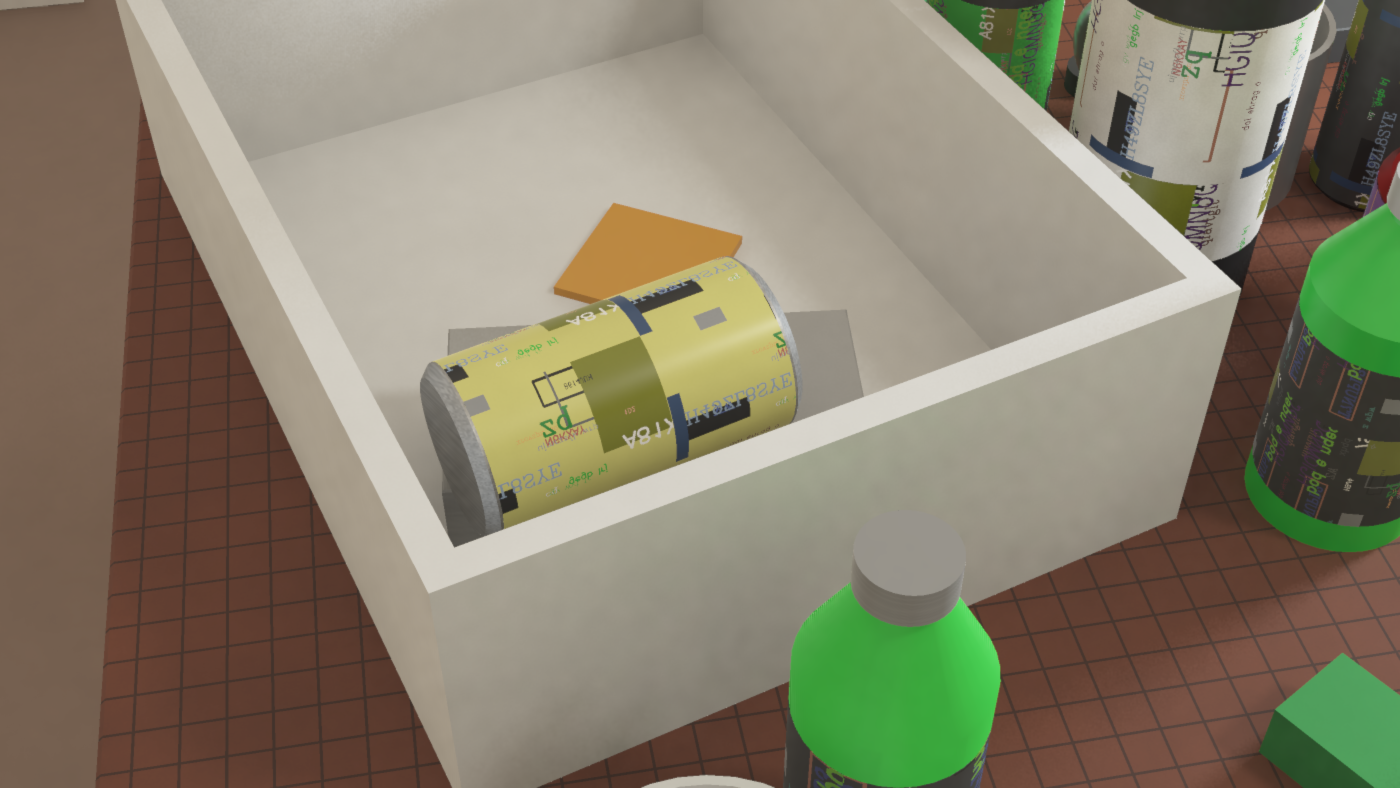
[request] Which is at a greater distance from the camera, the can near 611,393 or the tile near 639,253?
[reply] Between the can near 611,393 and the tile near 639,253, the one lying at greater depth is the tile.
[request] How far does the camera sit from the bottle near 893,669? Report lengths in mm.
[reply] The camera sees the bottle near 893,669 at a depth of 480 millimeters.
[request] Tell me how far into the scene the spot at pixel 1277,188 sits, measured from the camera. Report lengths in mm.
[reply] The photo places the spot at pixel 1277,188 at a depth of 833 millimeters.
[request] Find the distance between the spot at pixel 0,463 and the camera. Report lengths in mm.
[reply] From the viewpoint of this photo, the spot at pixel 0,463 is 1767 millimeters away.
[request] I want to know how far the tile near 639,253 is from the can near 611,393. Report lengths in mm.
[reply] Between the tile near 639,253 and the can near 611,393, the distance is 219 millimeters.
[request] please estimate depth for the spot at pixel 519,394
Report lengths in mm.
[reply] The camera is separated from the spot at pixel 519,394 by 588 millimeters.
